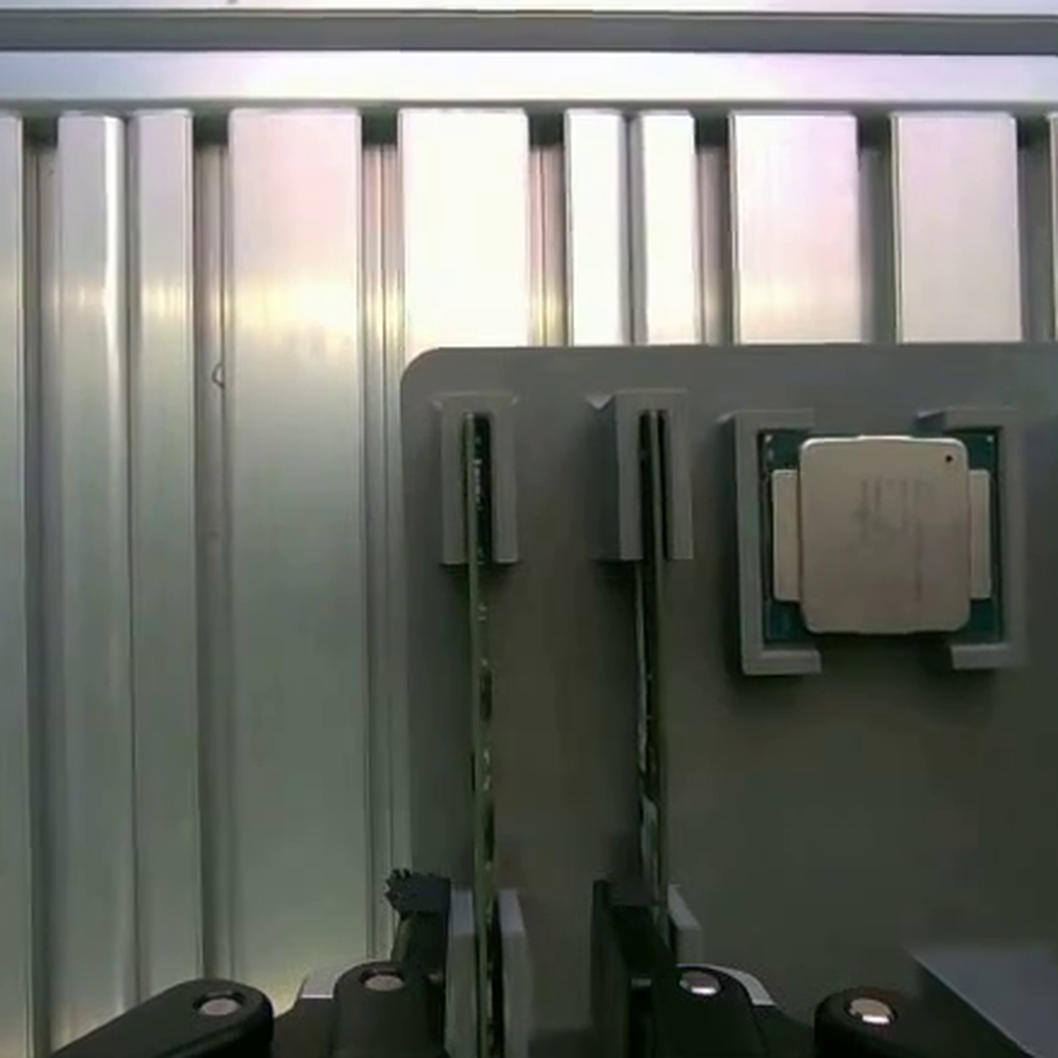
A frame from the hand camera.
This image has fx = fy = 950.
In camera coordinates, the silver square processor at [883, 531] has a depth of 8.1 inches.
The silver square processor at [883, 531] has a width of 1.5 inches.
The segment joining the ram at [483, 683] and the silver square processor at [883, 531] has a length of 3.7 inches.
